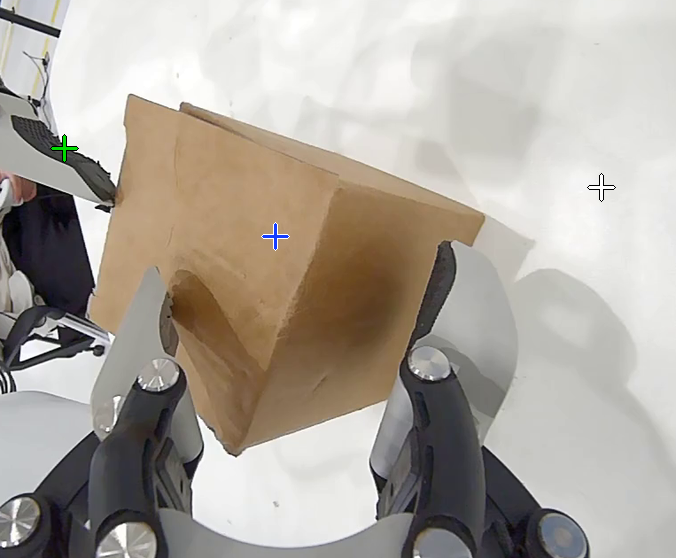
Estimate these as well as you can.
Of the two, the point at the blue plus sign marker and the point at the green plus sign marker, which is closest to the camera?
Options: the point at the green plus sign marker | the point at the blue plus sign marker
the point at the blue plus sign marker
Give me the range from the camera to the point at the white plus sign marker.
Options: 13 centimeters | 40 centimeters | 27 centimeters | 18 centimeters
13 centimeters
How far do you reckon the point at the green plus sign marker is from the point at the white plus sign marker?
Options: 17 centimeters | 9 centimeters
17 centimeters
